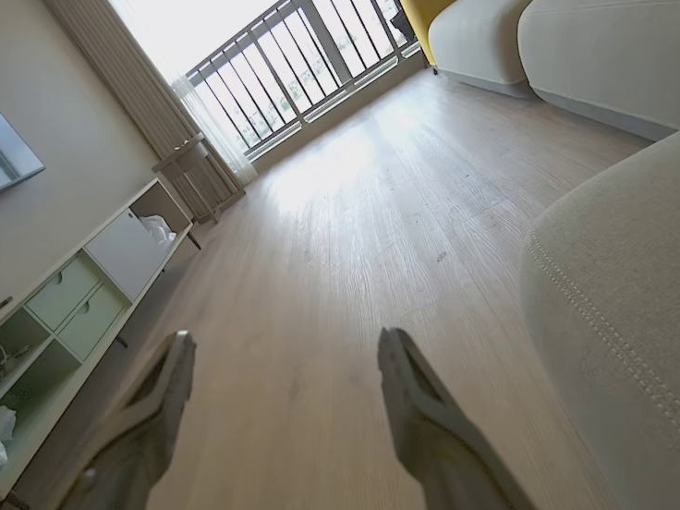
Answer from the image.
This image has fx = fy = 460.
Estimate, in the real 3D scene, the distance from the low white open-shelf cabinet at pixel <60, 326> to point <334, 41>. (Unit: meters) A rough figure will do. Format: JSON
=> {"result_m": 2.7}
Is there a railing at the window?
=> Yes, a dark barred one.
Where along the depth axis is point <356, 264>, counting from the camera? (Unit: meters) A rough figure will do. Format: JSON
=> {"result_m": 1.4}
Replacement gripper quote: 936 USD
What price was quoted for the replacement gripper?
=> 936 USD
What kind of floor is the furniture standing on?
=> It's a light wood-look plank floor.
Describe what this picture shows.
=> A tilted, low view of a bright living room with a gripper's two fingers in front, a low cabinet on the left, light upholstered seating on the right and a railing by the window at the back.
